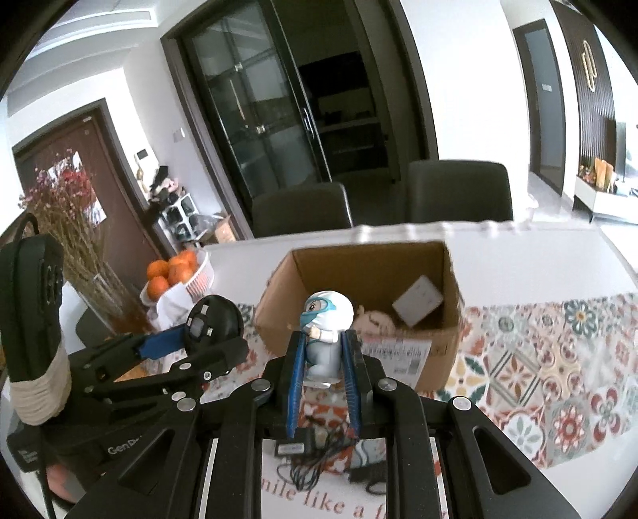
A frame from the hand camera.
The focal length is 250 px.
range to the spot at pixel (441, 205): 72.2 cm
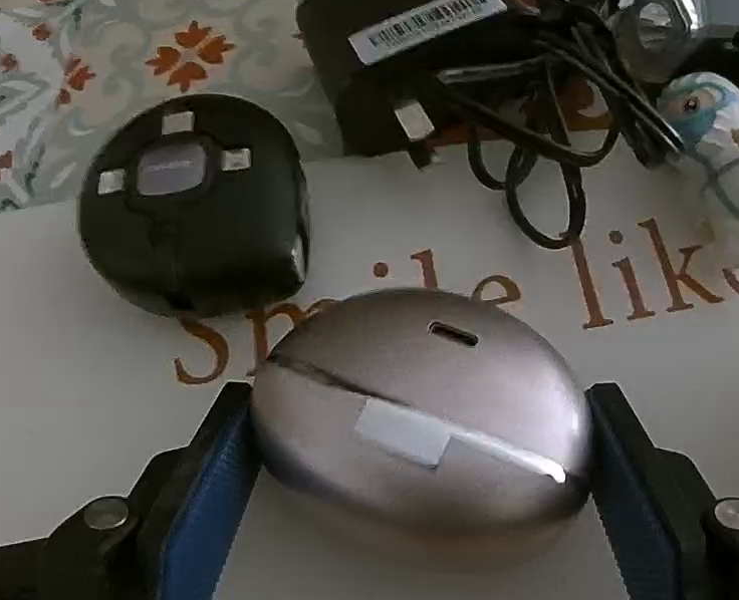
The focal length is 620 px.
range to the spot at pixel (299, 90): 16.9 cm
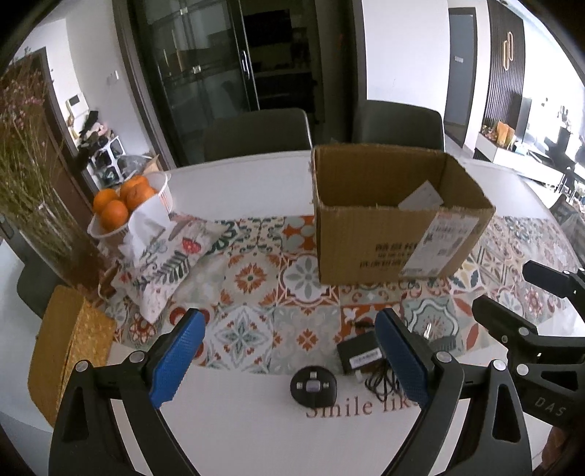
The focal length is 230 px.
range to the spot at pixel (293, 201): 47.6 cm
